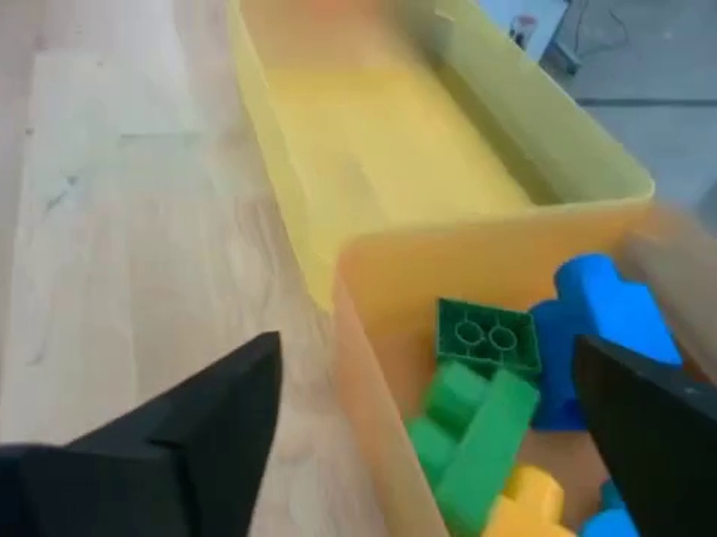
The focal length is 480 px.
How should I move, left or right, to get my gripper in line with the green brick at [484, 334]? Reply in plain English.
With respect to the fingers, the green brick at [484, 334] is located on the right.
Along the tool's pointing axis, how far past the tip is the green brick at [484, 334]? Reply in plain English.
Along the gripper's pointing direction, the green brick at [484, 334] lies ahead of the fingertips by 10.9 centimetres.
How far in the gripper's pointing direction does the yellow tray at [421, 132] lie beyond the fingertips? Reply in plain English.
For the fingertips to be even with the yellow tray at [421, 132], the arm must advance 27.4 centimetres.
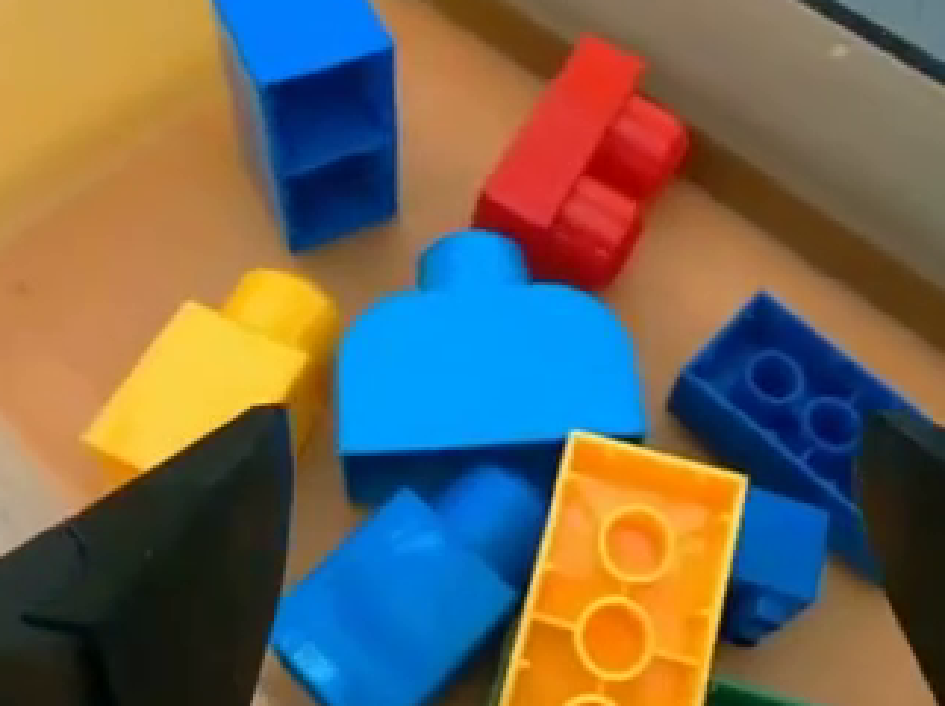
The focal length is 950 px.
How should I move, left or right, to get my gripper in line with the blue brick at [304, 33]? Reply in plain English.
With respect to the fingers, the blue brick at [304, 33] is located on the left.
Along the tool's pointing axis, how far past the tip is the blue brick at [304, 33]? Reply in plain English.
Along the gripper's pointing direction, the blue brick at [304, 33] lies ahead of the fingertips by 12.1 centimetres.
